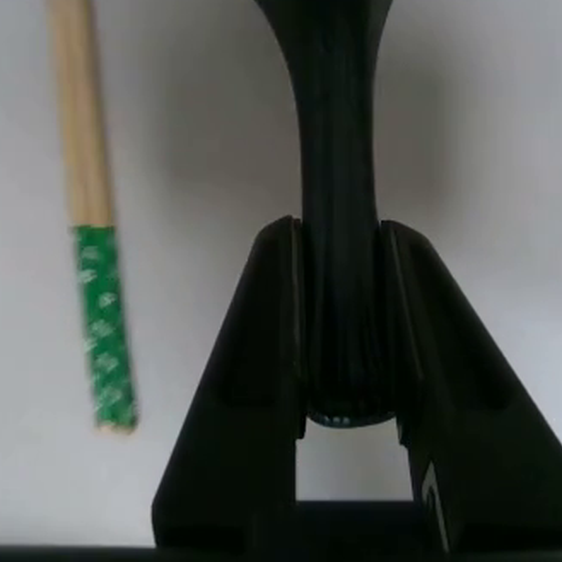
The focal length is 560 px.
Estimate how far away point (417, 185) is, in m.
0.190
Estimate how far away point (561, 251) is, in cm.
19.1
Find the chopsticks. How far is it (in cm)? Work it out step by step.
Position in the image: (84, 204)
Endpoints: (67, 191), (110, 186)
Apparent size = √((110 − 67)² + (191 − 186)²) = 43 px
Real size ≈ 1.5 cm
Depth = focal length × real size ÷ apparent size = 560 × 1.5 ÷ 43 = 19.5 cm
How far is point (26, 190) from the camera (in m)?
0.197
